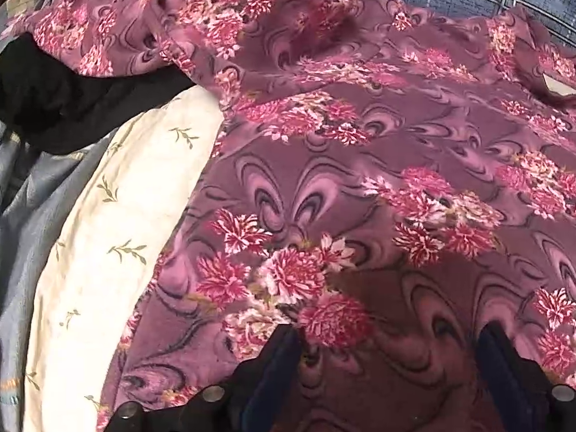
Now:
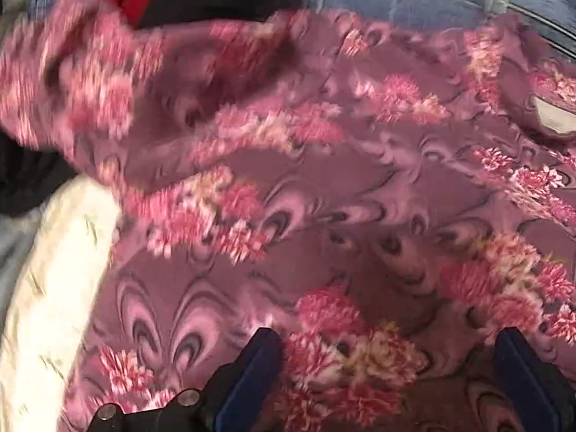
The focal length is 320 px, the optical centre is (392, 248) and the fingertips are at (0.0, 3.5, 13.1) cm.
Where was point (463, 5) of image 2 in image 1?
out of view
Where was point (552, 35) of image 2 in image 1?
[551, 24]
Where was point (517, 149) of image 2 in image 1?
[530, 104]
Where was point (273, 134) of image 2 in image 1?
[355, 77]
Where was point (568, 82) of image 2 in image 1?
[564, 61]
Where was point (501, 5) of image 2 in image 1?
[512, 1]
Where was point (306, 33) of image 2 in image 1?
[361, 12]
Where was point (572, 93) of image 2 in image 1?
[567, 70]
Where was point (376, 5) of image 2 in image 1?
out of view
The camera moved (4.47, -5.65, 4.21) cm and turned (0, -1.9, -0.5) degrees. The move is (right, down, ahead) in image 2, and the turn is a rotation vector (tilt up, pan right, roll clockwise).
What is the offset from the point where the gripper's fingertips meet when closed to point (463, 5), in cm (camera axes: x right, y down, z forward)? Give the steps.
Match in image 1: out of view, so can't triangulate
Depth by eye ≈ 19.3 cm
Right of the camera ≈ 5.6 cm
Down from the camera ≈ -19.1 cm
From the fingertips = (right, down, depth) - fingertips = (5.6, -19.1, 19.3) - (0.0, 3.5, 13.1) = (5.6, -22.6, 6.2) cm
Is that point where the fingertips would close? no
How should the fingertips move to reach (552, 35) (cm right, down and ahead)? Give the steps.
Match in image 1: (551, 24)
Lens distortion: too large to triangulate
Depth by eye ≈ 20.2 cm
Right of the camera ≈ 13.7 cm
Down from the camera ≈ -18.1 cm
From the fingertips = (right, down, depth) - fingertips = (13.7, -18.1, 20.2) - (0.0, 3.5, 13.1) = (13.7, -21.6, 7.1) cm
Is that point where the fingertips would close? no
